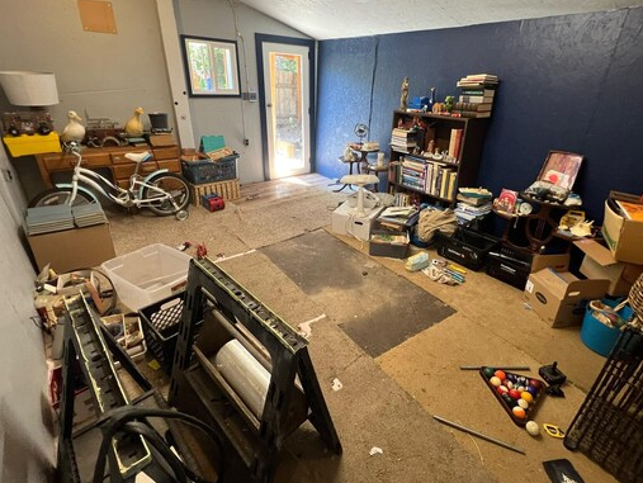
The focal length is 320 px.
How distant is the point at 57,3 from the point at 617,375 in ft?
15.8

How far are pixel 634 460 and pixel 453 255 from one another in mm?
1697

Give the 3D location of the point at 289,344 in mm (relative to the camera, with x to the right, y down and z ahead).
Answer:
(-94, 319, 1045)

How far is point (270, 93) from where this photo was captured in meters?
4.38

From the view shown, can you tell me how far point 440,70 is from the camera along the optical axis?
298cm

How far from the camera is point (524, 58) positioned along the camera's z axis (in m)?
2.34

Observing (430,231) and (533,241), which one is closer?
(533,241)

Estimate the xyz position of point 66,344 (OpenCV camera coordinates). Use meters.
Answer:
(-0.95, 0.37, 1.31)

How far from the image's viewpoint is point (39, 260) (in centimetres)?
230

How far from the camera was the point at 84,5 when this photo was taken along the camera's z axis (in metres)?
3.05

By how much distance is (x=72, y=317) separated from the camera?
4.24ft

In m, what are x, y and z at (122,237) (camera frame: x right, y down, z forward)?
(-1.85, -0.06, 3.16)

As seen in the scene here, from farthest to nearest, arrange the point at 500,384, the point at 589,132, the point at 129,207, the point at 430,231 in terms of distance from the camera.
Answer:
the point at 129,207
the point at 430,231
the point at 589,132
the point at 500,384

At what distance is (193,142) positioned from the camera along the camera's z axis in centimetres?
404

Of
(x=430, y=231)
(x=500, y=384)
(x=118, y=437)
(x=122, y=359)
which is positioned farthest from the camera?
(x=430, y=231)

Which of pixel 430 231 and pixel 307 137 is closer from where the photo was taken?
pixel 430 231

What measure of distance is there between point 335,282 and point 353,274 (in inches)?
7.2

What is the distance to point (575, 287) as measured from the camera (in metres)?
1.91

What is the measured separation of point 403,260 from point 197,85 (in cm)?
322

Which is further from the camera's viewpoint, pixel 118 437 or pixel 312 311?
pixel 312 311

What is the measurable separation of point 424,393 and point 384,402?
8.5 inches

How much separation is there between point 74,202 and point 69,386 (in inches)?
101

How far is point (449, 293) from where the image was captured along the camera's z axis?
2369mm
